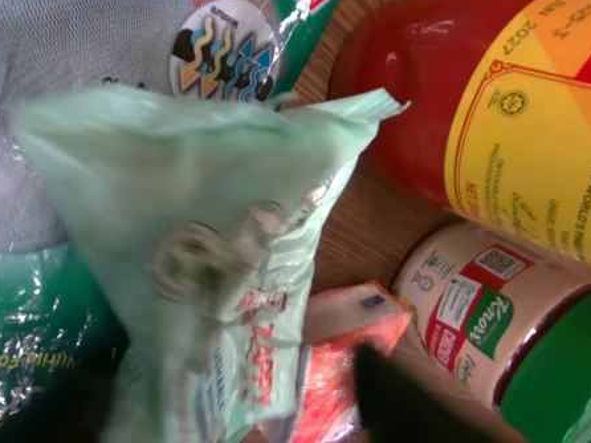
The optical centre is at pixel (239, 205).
Give the white barcode label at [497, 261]'s location relative to the fingertip point as (x, y, z) in millimetres; axes follow the camera with x forward, y left, z up. Answer: (82, -108, 10)
Camera-frame coordinates of the broad green lid (x forward, y left, z up), in millimetres? Answer: (140, -115, -54)
